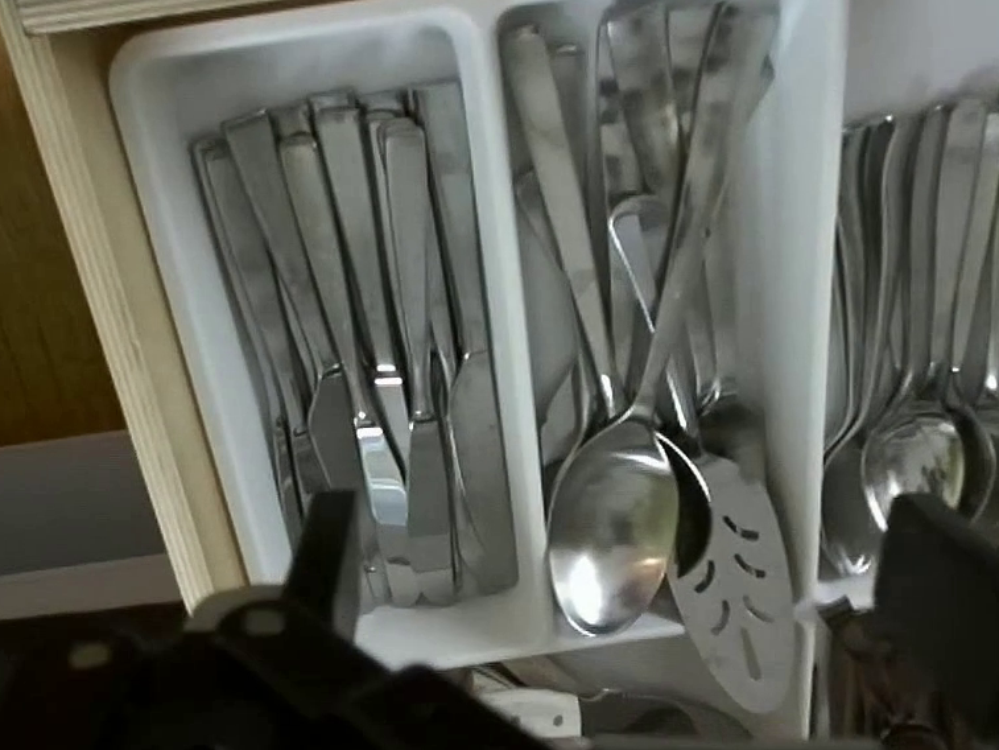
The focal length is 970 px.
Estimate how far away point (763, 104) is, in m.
0.363
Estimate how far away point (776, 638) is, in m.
0.426
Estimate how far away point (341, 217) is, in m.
0.364
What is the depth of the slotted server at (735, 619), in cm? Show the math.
Actual size ≈ 11.8 cm
Endpoints: (712, 456), (748, 711)
Apparent size = √((748 − 712)² + (711 − 456)²) = 258 px
Distance from the camera = focal length × actual size ÷ apparent size = 970 × 11.8 ÷ 258 = 44.4 cm
